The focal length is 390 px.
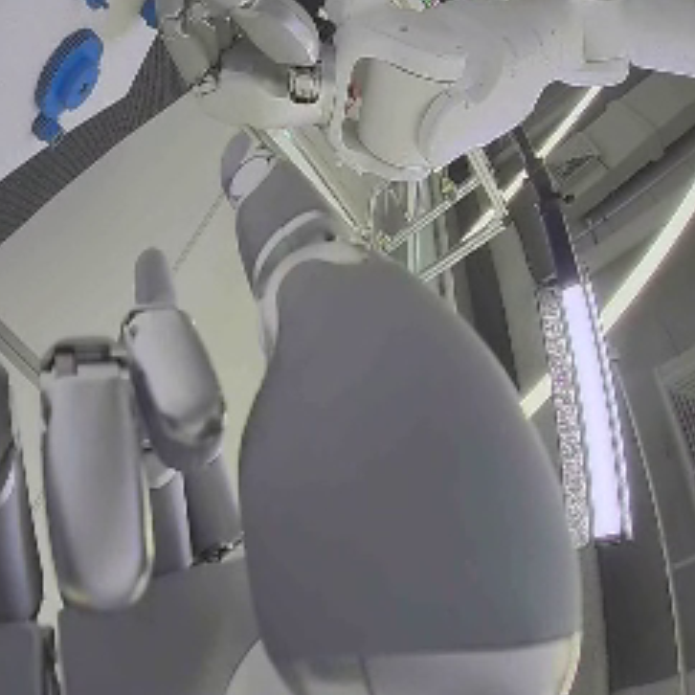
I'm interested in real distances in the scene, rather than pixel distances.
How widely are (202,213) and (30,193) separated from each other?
107.6 cm

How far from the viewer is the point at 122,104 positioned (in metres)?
0.378

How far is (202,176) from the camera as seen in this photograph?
51.74 inches

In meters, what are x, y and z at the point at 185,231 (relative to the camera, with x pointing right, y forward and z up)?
(-0.570, 1.270, 0.336)

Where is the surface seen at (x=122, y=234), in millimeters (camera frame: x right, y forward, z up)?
(-715, 1078, 296)

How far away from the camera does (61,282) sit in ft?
2.949

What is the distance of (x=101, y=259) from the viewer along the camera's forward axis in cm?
101.3

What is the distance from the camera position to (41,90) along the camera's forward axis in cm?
18.6

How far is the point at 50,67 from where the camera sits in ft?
0.589

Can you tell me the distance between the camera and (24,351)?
0.744 metres

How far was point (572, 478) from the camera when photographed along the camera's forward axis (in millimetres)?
582

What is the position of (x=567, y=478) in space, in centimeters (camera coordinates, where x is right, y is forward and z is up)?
(36.5, 58.5, -16.8)

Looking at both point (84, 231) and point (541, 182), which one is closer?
point (541, 182)

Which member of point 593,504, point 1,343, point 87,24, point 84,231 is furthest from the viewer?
point 84,231

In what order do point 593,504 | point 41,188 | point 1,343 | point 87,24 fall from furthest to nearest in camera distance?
point 1,343, point 593,504, point 41,188, point 87,24

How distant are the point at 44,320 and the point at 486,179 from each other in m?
1.445

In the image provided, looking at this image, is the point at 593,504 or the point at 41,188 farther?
the point at 593,504

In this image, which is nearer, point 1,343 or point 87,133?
point 87,133

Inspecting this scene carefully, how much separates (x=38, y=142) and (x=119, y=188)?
1.012m

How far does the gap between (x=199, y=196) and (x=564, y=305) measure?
1.198 meters

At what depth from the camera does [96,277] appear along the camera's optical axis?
0.990 m

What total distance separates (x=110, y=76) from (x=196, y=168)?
111.2 centimetres

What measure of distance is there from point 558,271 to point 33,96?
778 mm
